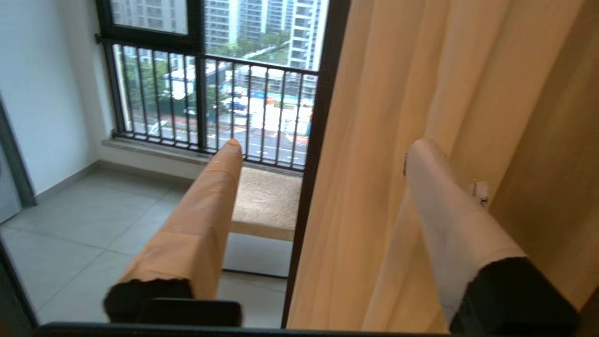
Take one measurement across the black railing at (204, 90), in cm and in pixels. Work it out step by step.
True size ~ 81.1 cm
Edges: (195, 151), (211, 54)
Size in the image = sqrt((211 - 195)**2 + (151 - 54)**2) = 98 px
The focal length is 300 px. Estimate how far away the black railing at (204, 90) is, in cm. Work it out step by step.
Depth = focal length * true size / size in the image = 300 * 81.1 / 98 = 248.3 cm
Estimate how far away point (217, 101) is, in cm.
233.8
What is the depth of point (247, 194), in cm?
188.1
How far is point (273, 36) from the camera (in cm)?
204.4
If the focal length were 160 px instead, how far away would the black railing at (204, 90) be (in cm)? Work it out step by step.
Depth = focal length * true size / size in the image = 160 * 81.1 / 98 = 132.4 cm
